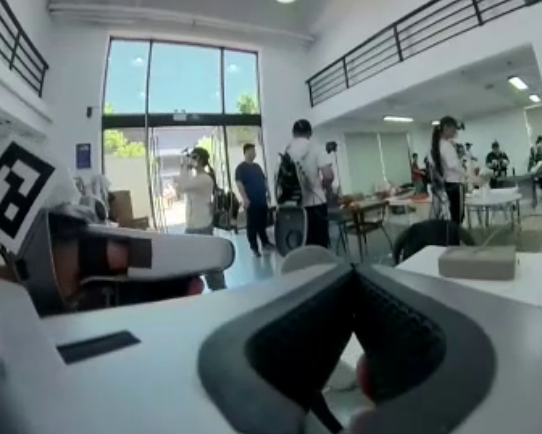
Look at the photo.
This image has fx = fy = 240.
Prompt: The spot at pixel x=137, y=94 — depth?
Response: I'd estimate 4.61 meters.

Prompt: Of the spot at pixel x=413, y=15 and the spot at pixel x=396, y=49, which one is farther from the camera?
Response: My answer is the spot at pixel x=396, y=49.

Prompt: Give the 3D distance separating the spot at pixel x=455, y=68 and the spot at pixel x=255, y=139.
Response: The distance is about 4.44 meters.

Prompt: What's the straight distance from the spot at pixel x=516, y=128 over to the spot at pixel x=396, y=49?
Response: That's roughly 3.20 meters.

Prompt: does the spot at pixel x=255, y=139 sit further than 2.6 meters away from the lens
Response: yes

